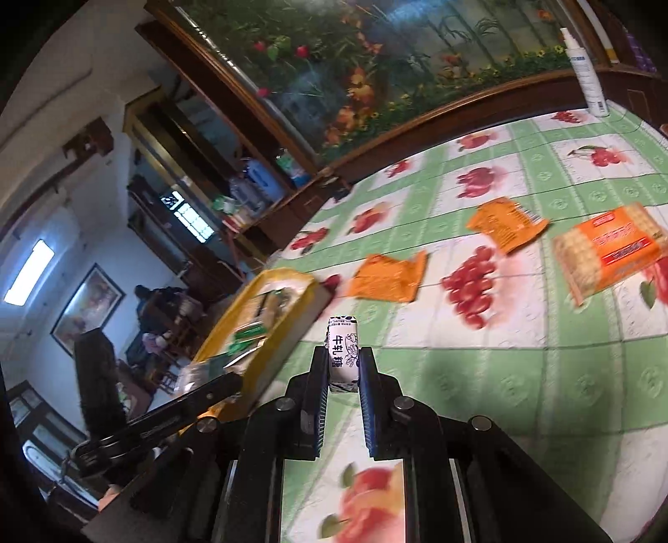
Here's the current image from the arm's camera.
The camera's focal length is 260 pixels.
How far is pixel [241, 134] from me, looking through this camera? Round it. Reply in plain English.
From the lens, pixel [241, 134] is about 1.4 m away.
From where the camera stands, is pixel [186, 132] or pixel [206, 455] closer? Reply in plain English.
From the camera's viewpoint, the closer of pixel [186, 132] and pixel [206, 455] is pixel [206, 455].
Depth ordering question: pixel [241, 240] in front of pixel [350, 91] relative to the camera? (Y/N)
N.
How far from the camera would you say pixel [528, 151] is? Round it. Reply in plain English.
The photo places pixel [528, 151] at a depth of 0.3 m.
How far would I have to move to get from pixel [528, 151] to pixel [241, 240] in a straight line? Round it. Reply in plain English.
The 3D distance between pixel [528, 151] and pixel [241, 240] comes to 2.3 m.
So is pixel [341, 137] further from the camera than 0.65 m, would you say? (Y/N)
Y.
